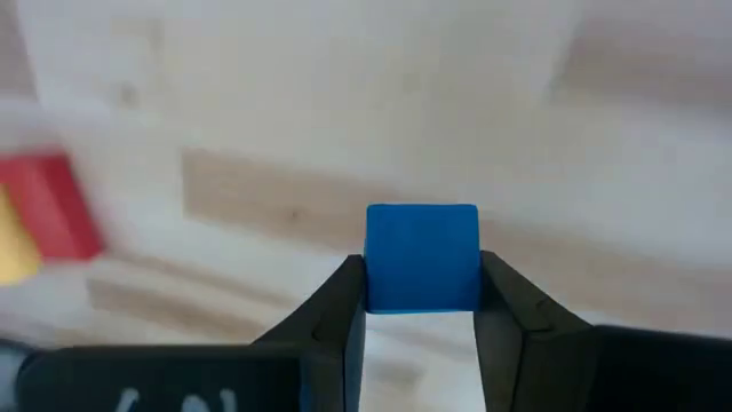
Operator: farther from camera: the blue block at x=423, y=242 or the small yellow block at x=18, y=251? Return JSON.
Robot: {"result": "small yellow block"}
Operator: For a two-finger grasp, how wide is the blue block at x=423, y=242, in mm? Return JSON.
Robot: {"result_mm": 28}
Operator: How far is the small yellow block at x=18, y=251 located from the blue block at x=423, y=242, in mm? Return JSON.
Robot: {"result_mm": 225}
